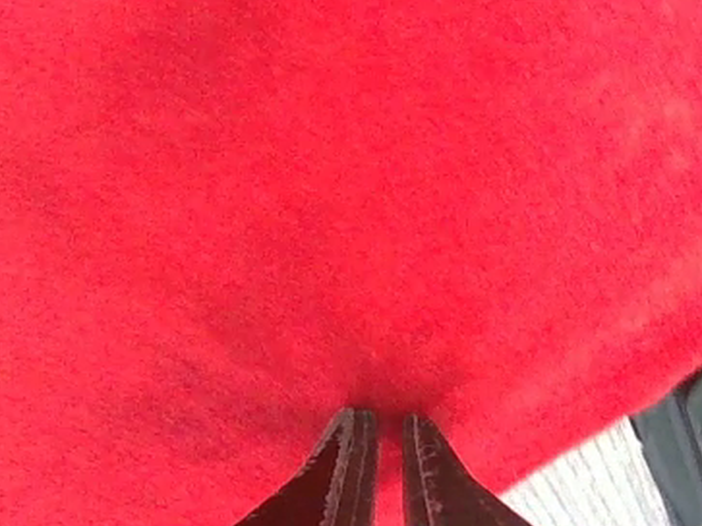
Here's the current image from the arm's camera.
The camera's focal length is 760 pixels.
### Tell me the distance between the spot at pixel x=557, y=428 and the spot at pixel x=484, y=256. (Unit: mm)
I'd say 47 mm.

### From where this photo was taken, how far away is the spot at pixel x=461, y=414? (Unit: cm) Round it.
The camera is 14 cm from the spot at pixel x=461, y=414.

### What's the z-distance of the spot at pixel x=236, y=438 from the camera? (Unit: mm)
Maybe 143 mm.

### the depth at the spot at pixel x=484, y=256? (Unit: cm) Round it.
Maybe 12 cm.

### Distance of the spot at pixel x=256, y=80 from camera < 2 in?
no

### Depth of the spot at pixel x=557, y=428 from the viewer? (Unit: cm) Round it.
About 15 cm from the camera.

